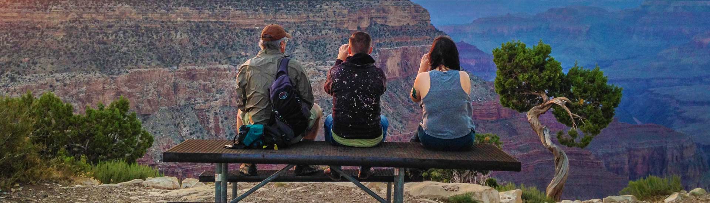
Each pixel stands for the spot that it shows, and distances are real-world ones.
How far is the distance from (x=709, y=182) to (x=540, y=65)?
4805 cm

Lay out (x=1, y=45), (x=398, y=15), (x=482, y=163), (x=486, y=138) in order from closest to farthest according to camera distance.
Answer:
(x=482, y=163) < (x=486, y=138) < (x=1, y=45) < (x=398, y=15)

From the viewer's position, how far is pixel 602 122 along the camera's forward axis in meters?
13.2

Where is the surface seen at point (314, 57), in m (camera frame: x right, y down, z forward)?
(-2.82, -3.11, 48.31)

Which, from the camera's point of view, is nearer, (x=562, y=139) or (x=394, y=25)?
(x=562, y=139)

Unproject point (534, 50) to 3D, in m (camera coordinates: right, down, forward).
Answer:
(3.61, -1.02, 13.80)

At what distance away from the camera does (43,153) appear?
11133 millimetres

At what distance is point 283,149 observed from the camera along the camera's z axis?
563 cm

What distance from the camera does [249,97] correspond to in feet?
19.9

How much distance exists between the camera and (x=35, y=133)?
10.7m

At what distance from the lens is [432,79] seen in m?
5.81

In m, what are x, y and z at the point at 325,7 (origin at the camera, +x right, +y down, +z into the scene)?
(-2.29, -7.43, 54.25)

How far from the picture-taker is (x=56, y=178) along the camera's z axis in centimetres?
811

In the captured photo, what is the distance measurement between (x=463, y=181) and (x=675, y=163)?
51.8 meters

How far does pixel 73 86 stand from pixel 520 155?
30.2 m

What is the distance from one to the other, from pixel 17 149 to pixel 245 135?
3.50 metres

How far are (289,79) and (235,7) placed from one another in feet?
153

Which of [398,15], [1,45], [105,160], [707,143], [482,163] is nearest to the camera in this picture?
[482,163]

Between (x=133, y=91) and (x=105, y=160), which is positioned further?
(x=133, y=91)

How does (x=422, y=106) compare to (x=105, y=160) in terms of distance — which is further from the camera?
(x=105, y=160)

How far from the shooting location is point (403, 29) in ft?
186

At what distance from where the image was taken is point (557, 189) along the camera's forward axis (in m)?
13.5

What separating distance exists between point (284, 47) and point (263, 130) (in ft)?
3.52
